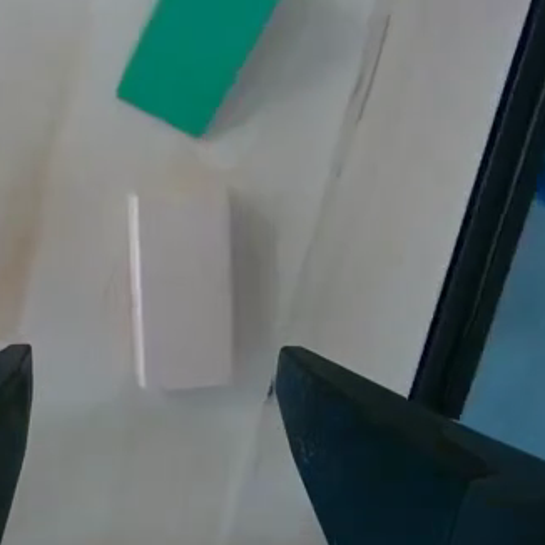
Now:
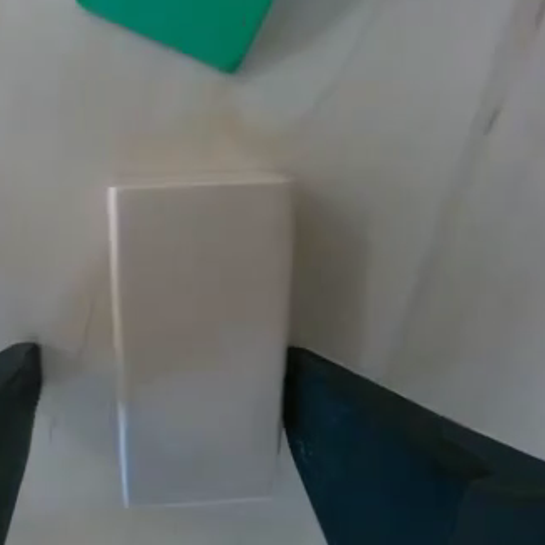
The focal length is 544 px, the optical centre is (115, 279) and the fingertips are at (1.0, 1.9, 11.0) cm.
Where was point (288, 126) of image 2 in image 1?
[228, 168]
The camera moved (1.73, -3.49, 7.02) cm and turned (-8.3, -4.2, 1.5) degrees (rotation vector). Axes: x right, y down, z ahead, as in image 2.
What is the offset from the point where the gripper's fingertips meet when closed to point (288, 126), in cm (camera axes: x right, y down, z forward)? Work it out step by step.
Same point in image 1: (228, 168)
Lens distortion: small
Without the rotation = (228, 168) rotated by (8.3, 4.2, -1.5) degrees = (272, 76)
Parallax in y = 76 - 126 = -50 px
Pixels from centre = 76 - 279 = -203 px
Depth = (focal length · move down - pixels from centre · move ahead) / parallax = (544 · (-3.49) - (-203) · 7.02) / (-50) = (-1898.56 - (-1425.06)) / (-50) = -473.5 / (-50) = 9.5 cm
Right of the camera = (x - centre x) · depth / focal length = (288 - 115) · 9.5 / 544 = 3.0 cm
Down from the camera = (y - centre y) · depth / focal length = (126 - 279) · 9.5 / 544 = -2.7 cm
Offset = (right, down, depth) - fingertips = (3.0, -2.7, 9.5) - (1.0, 1.9, 11.0) = (2.0, -4.6, -1.5) cm
Would closing now pinch that exact spot? no
